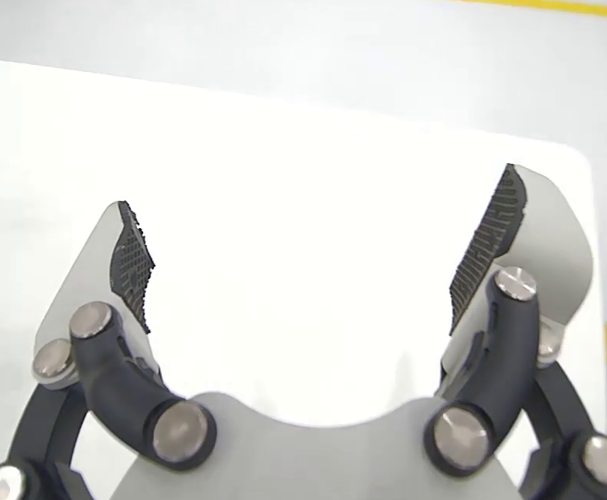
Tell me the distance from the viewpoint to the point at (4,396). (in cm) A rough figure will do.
Roughly 35 cm

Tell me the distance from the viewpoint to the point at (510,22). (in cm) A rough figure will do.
Roughly 137 cm

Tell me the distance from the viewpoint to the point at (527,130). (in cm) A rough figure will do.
Roughly 114 cm

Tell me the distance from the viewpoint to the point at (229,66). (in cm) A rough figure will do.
Roughly 156 cm

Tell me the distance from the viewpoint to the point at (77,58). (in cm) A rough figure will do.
Roughly 180 cm

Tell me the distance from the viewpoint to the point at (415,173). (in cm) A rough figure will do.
Roughly 38 cm

